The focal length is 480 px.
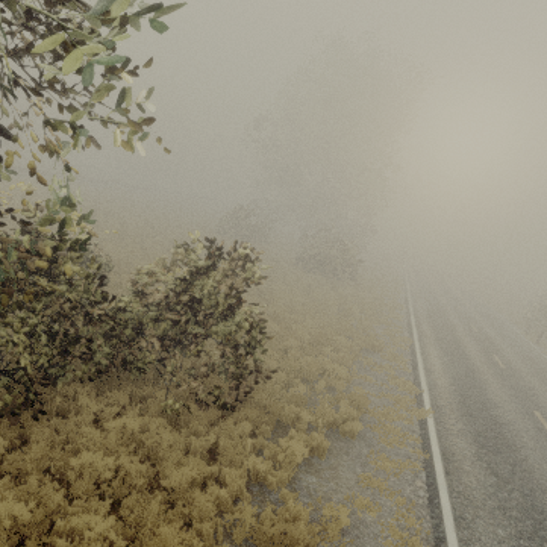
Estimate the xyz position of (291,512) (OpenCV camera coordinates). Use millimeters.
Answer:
(285, 3773, 7242)

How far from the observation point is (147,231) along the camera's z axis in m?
32.0

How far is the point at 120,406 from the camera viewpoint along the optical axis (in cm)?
887

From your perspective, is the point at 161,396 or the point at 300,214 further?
the point at 300,214

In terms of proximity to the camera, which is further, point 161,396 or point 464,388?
point 464,388

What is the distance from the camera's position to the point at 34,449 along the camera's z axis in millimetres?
6668

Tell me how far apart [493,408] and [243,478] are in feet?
34.9

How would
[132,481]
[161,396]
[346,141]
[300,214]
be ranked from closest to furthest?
[132,481] → [161,396] → [346,141] → [300,214]

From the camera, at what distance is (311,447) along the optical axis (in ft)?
31.6

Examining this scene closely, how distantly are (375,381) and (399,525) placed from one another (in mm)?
7393

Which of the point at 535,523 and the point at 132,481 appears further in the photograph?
the point at 535,523

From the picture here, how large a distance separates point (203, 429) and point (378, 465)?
3.83m

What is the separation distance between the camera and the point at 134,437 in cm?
828

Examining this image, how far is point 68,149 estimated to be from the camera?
4.99 meters

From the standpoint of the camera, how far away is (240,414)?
9750 mm

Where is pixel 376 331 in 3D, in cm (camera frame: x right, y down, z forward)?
(468, 280, 2289)

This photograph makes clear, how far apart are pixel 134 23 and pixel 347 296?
2691 cm

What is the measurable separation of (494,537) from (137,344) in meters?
7.46

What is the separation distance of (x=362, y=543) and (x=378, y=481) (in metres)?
1.91

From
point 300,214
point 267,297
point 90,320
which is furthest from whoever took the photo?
point 300,214

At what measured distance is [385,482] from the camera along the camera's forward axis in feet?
30.9
